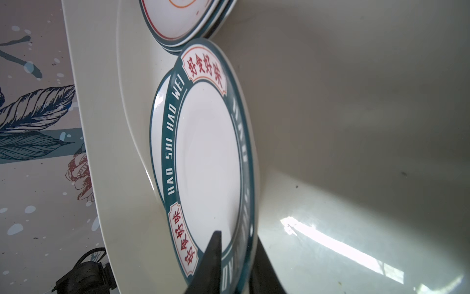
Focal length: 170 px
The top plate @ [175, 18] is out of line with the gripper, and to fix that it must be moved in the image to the right.
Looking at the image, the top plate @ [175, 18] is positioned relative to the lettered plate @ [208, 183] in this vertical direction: up.
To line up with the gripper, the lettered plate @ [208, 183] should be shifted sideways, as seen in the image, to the right.
